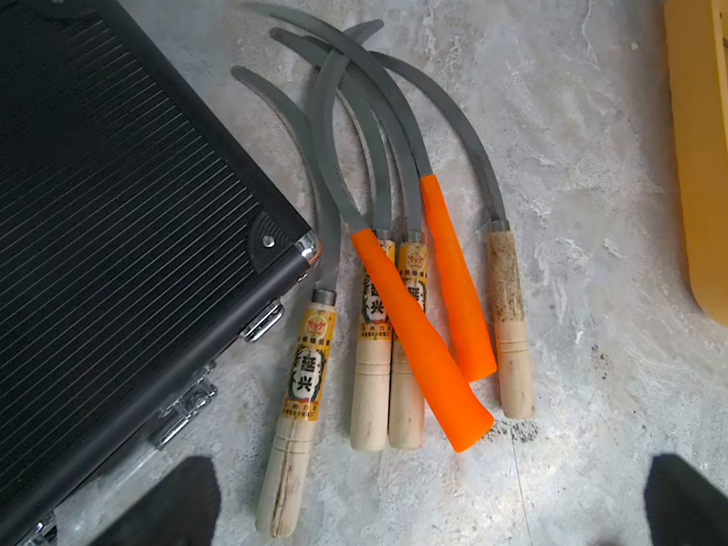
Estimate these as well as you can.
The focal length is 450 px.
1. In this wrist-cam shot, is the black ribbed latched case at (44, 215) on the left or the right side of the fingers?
Left!
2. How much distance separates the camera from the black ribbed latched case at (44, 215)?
Depth: 21.7cm.
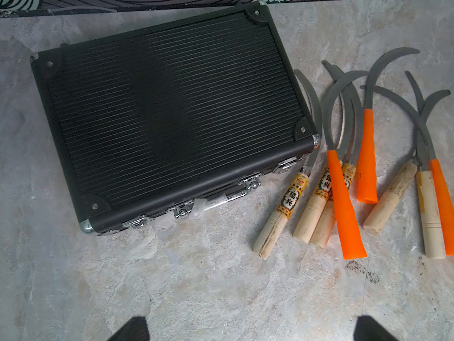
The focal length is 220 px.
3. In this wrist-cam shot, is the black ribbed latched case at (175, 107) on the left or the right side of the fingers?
Left!
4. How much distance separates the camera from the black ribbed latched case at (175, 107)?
Depth: 26.8cm.
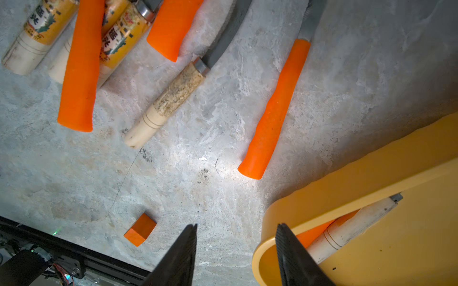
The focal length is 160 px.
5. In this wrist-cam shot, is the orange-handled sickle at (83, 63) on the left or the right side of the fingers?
Left!
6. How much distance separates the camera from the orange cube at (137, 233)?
Depth: 25.0cm.
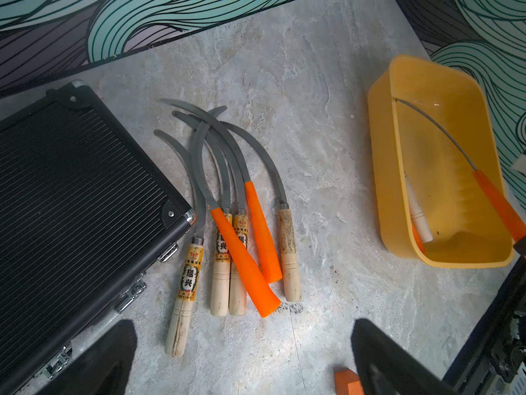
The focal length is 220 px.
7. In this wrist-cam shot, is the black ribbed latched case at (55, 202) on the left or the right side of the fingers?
Left!
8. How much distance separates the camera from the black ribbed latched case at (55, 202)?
Depth: 22.7cm.
